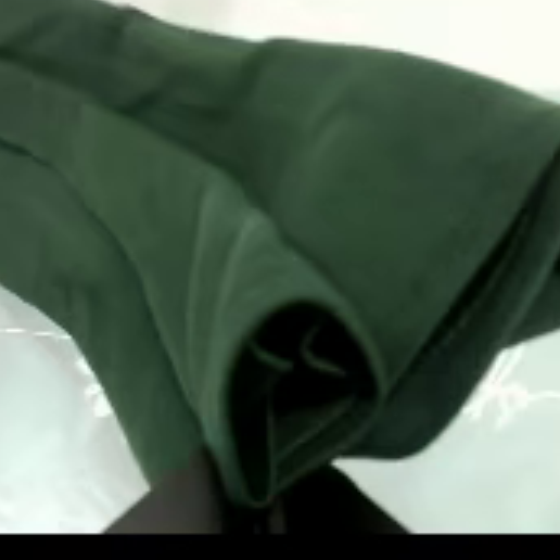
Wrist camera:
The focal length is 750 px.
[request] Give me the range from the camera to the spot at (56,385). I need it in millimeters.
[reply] about 451 millimeters
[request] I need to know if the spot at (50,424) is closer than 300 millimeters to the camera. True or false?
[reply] false
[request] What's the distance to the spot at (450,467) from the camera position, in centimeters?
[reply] about 37 centimeters
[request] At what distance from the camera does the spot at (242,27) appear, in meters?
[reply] about 0.38 meters
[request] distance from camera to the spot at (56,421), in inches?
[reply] about 18 inches
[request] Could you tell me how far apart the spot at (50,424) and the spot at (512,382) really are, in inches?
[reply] about 11 inches
